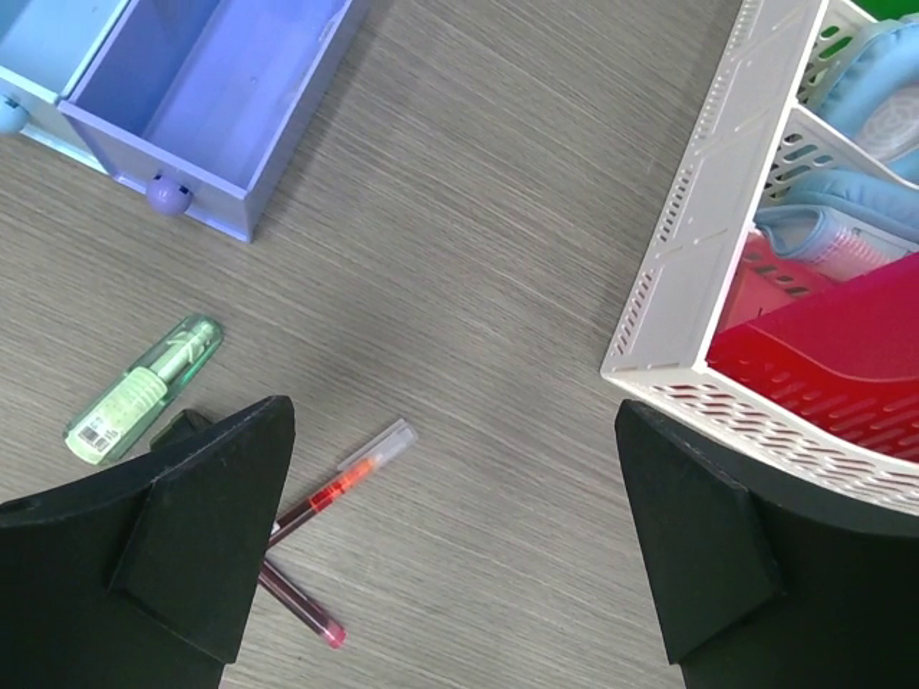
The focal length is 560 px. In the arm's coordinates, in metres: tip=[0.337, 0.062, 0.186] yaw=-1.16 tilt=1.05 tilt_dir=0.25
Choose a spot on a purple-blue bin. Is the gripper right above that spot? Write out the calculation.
Purple-blue bin: pixel (193, 106)
Going straight down, the gripper lands at: (370, 419)
Error right in the image ≈ -0.101 m
Error up in the image ≈ 0.163 m
Image right, in the arm's axes = (cos(yaw), sin(yaw)) = (cos(-1.16), sin(-1.16)) = (0.399, -0.917)
Image up, in the arm's axes = (-sin(yaw), cos(yaw)) = (0.917, 0.399)
Move = error right · image right + error up · image up = -0.101 · (0.399, -0.917) + 0.163 · (0.917, 0.399) = (0.109, 0.158) m
New position = tip + move = (0.337, 0.062) + (0.109, 0.158) = (0.446, 0.220) m
Distance to move = √(0.109² + 0.158²) = 0.192 m
Lined up (within 0.02 m)? 0.192 ≥ 0.02, so no
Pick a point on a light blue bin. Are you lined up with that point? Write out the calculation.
Light blue bin: pixel (52, 39)
Going straight down, the gripper lands at: (370, 419)
Error right in the image ≈ -0.167 m
Error up in the image ≈ 0.187 m
Image right, in the arm's axes = (cos(yaw), sin(yaw)) = (cos(-1.16), sin(-1.16)) = (0.399, -0.917)
Image up, in the arm's axes = (-sin(yaw), cos(yaw)) = (0.917, 0.399)
Move = error right · image right + error up · image up = -0.167 · (0.399, -0.917) + 0.187 · (0.917, 0.399) = (0.105, 0.228) m
New position = tip + move = (0.337, 0.062) + (0.105, 0.228) = (0.442, 0.290) m
Distance to move = √(0.105² + 0.228²) = 0.251 m
Lined up (within 0.02 m)? 0.251 ≥ 0.02, so no
